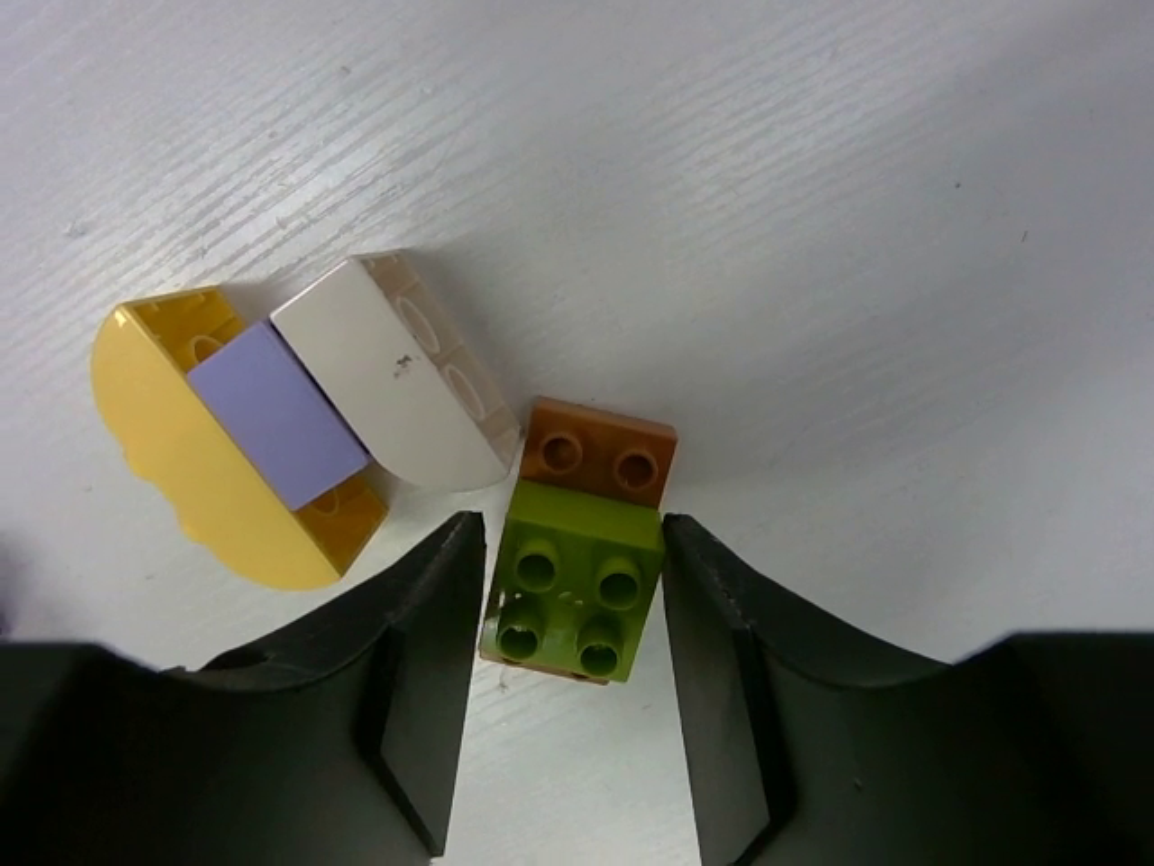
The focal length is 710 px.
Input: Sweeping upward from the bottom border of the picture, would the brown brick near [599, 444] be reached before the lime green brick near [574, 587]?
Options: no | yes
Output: no
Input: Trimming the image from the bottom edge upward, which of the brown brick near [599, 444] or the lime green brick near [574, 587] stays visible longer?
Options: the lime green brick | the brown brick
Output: the brown brick
